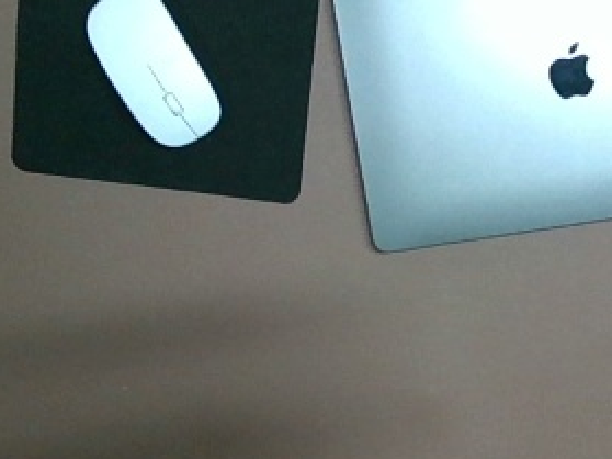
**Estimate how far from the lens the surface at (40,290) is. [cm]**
64.7 centimetres.

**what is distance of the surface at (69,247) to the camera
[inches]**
25.2 inches.

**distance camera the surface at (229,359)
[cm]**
63.5 centimetres.

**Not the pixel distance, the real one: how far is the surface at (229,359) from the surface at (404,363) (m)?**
0.129 metres.

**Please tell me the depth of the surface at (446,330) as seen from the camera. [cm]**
60.9 centimetres.

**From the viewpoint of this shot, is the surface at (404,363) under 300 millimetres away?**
No.

